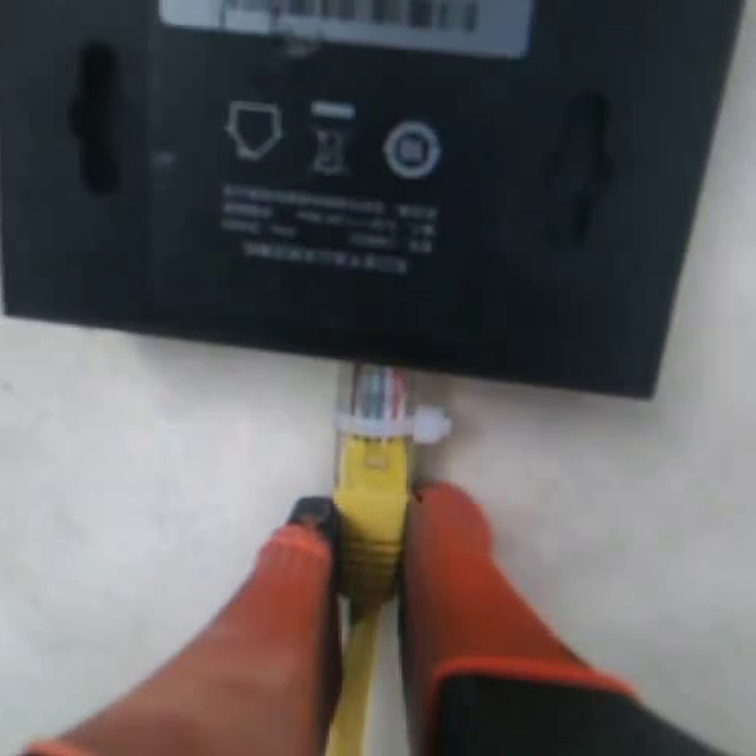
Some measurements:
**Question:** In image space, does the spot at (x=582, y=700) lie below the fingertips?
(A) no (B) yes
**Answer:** B

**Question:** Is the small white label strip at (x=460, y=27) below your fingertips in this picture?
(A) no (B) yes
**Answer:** A

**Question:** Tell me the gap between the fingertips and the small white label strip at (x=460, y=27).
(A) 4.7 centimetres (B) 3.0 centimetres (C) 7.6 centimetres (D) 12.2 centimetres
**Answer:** C

